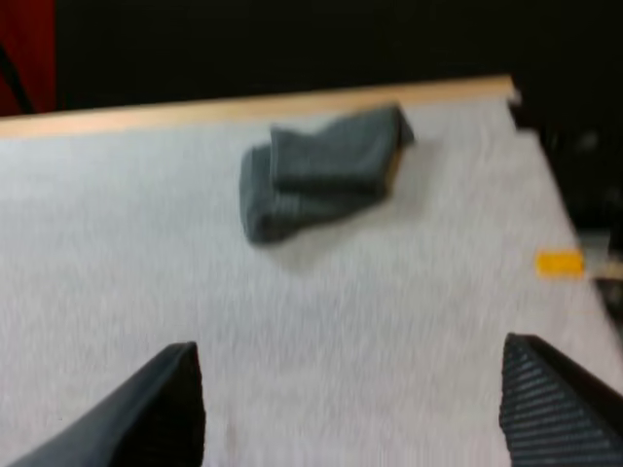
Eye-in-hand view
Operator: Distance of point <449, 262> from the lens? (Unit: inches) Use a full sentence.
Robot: Point <449, 262> appears at a camera distance of 18.2 inches.
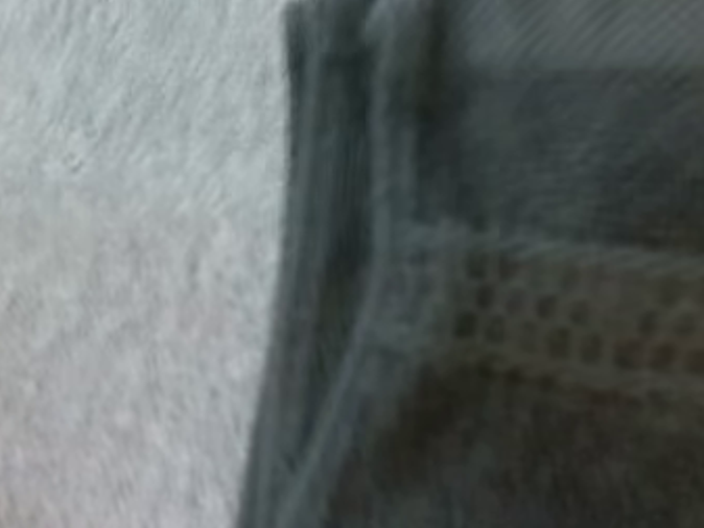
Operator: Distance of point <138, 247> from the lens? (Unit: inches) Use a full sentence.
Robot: Point <138, 247> appears at a camera distance of 11.2 inches.
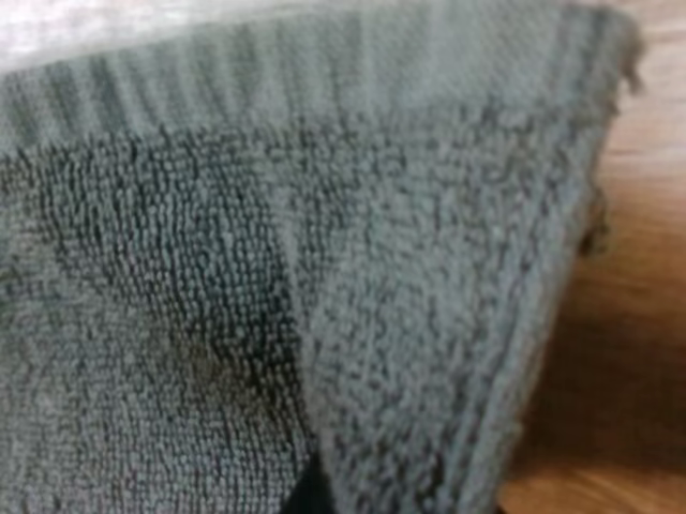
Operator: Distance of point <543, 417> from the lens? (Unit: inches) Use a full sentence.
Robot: Point <543, 417> appears at a camera distance of 4.6 inches.
